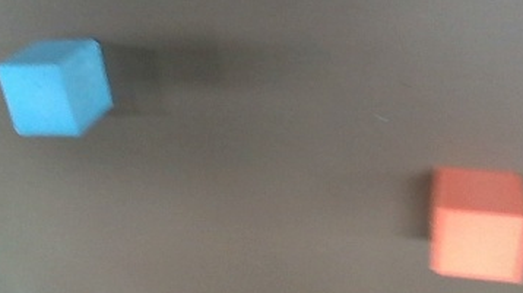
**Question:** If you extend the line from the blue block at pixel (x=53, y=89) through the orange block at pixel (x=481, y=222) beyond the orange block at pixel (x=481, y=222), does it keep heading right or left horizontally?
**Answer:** right

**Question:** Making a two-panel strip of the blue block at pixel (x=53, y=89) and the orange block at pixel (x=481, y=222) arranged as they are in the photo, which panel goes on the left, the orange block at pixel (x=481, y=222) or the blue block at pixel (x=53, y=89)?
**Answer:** the blue block

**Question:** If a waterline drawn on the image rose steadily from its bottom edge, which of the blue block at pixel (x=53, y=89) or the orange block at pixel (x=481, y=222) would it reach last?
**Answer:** the blue block

